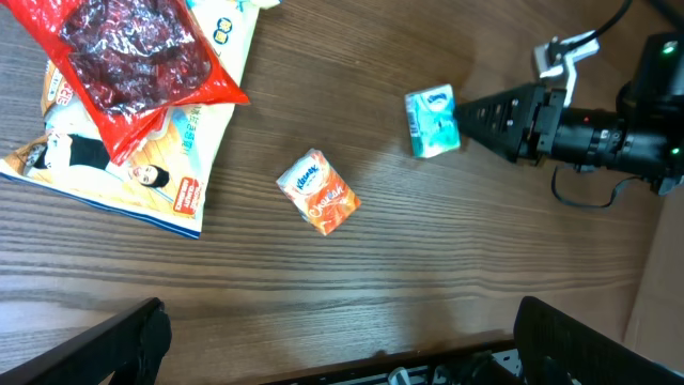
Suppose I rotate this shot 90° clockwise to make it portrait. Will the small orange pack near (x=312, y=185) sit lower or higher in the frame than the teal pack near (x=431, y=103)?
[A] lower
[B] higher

B

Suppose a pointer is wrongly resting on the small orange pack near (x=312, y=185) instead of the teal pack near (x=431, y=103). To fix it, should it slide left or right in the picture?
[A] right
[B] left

A

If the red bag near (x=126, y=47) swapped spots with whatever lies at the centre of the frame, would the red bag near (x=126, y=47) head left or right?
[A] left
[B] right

B

